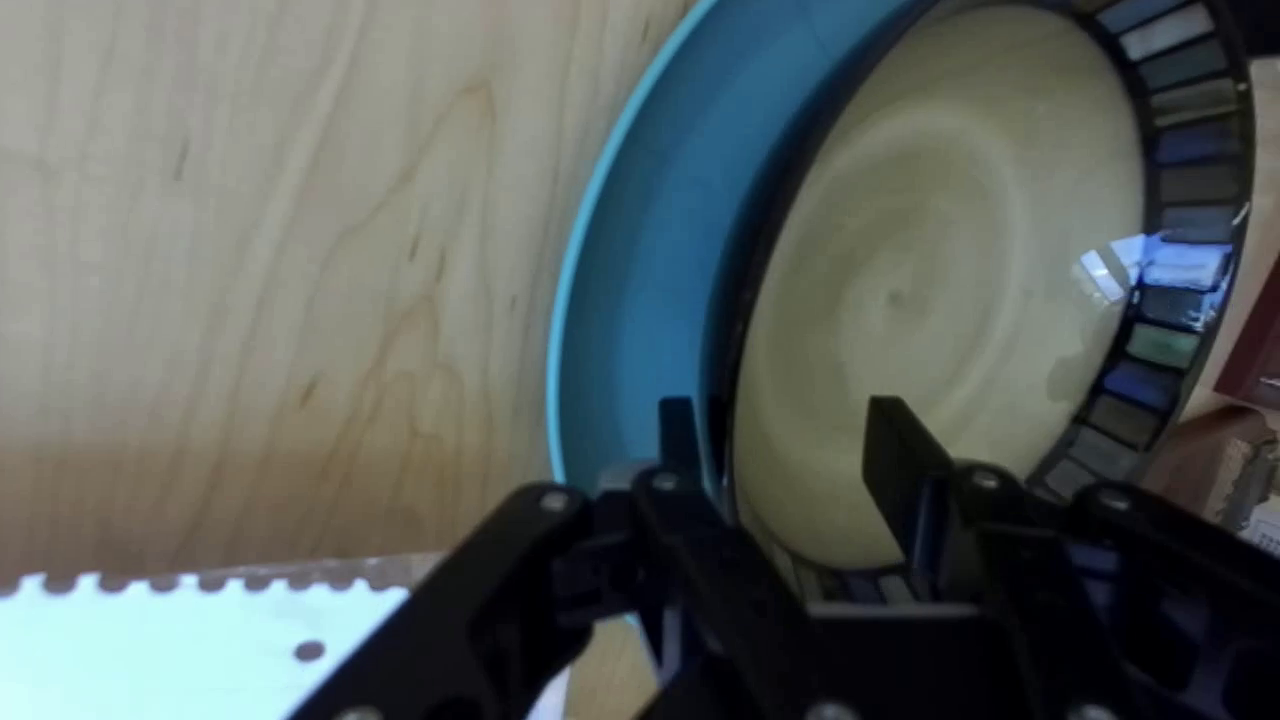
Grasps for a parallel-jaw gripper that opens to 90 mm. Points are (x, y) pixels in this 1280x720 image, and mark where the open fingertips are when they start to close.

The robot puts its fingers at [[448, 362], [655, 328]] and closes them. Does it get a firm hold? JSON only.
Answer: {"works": true}

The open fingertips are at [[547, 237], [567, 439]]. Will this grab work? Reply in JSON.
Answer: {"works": false, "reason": "too_narrow"}

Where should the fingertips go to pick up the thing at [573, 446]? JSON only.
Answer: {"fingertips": [[489, 325], [618, 319]]}

